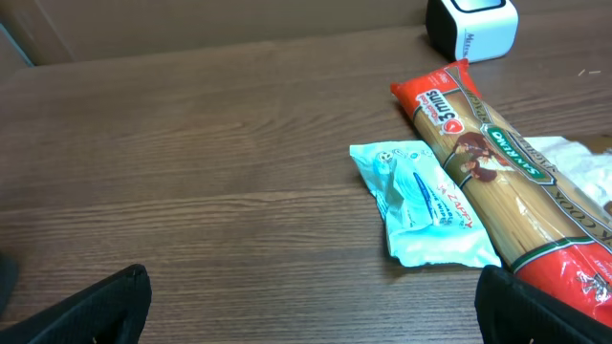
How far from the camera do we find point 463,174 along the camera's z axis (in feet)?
0.876

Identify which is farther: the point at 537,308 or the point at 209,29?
the point at 209,29

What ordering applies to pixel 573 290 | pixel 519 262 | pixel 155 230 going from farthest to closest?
pixel 155 230
pixel 519 262
pixel 573 290

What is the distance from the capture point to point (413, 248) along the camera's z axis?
231mm

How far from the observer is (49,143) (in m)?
0.410

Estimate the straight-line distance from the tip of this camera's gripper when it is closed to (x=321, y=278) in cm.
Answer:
15.5

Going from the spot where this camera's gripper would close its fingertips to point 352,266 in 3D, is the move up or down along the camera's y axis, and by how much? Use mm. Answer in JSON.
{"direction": "down", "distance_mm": 40}

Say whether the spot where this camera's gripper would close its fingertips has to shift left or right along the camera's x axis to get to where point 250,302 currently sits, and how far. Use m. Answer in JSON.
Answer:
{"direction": "left", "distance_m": 0.042}

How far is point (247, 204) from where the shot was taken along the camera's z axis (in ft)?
0.994

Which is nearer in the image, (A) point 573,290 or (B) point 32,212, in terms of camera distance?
(A) point 573,290

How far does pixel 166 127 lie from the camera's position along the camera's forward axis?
0.410 metres

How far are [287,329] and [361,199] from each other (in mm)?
131

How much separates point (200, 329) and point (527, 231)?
0.802 ft

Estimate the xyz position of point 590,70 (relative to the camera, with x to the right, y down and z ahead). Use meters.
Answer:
(0.373, -0.136, 0.406)

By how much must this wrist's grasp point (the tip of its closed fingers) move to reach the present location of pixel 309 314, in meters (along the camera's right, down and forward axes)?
(0.002, 0.069, 0.128)

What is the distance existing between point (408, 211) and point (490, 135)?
116mm

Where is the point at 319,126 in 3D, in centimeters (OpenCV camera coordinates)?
(1.5, -5.6, 37.8)

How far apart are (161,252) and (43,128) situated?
0.328 metres

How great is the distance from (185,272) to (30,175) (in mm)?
268

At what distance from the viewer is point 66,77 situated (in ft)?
1.830

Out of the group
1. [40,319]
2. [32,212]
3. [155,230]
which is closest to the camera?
[40,319]

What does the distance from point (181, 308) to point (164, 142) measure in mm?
222

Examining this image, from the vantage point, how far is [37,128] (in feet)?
1.446

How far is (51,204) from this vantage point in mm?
328

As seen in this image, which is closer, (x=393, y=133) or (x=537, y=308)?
(x=537, y=308)

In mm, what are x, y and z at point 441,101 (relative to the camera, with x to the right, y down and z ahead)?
(141, -75, 325)

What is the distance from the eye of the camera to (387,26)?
22.88 inches
